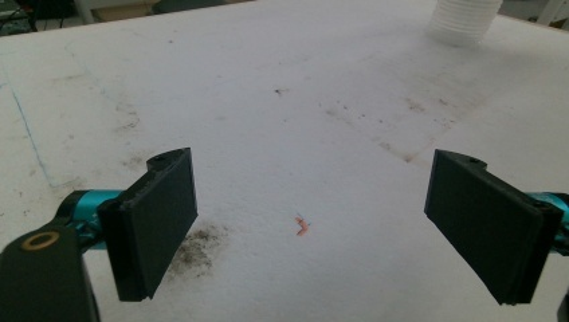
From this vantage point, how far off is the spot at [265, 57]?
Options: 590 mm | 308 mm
308 mm
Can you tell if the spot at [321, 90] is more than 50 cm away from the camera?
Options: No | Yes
No
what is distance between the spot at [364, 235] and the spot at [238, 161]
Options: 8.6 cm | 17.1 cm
8.6 cm
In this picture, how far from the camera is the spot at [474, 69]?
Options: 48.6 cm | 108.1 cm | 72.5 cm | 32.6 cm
32.6 cm
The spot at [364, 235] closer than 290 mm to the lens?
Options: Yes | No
Yes
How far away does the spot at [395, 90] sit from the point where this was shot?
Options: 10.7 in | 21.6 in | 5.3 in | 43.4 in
10.7 in
